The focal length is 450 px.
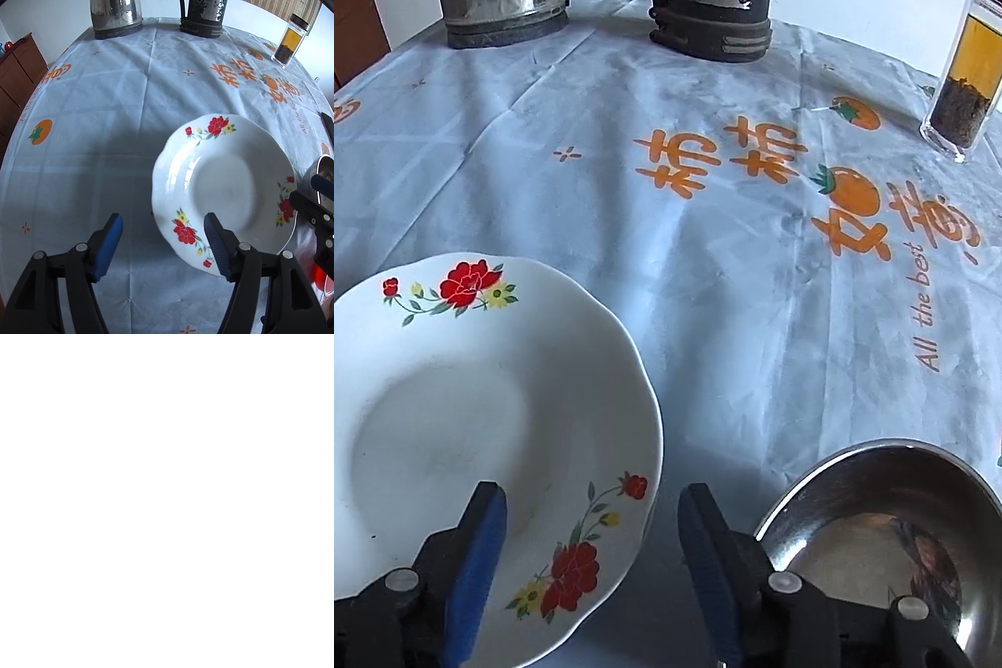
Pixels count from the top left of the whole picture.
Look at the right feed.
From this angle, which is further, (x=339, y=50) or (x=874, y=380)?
(x=339, y=50)

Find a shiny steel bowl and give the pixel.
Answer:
[895, 533]

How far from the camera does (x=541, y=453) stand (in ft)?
0.557

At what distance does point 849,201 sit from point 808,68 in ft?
0.821

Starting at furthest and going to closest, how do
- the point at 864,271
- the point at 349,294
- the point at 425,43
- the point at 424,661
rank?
the point at 425,43
the point at 864,271
the point at 349,294
the point at 424,661

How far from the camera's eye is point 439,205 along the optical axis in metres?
0.270

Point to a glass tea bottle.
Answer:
(976, 69)

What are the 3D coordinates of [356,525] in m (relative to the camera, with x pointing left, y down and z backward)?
(0.127, 0.079, -0.142)

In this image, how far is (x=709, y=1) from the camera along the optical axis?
14.41 inches

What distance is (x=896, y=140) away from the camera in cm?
37.0

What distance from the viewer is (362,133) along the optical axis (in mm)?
327

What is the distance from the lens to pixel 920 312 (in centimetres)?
25.5

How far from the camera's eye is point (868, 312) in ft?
0.819

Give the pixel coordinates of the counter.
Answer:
[585,113]

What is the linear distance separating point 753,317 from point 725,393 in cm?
4.8

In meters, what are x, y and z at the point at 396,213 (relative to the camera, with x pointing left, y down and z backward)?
(0.184, -0.089, -0.266)

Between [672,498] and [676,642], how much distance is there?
6.1 centimetres

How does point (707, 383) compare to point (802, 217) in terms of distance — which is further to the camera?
point (802, 217)

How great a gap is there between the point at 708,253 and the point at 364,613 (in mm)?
238

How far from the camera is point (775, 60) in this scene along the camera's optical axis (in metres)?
0.438

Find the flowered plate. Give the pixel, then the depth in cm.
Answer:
(453, 445), 17.0 cm
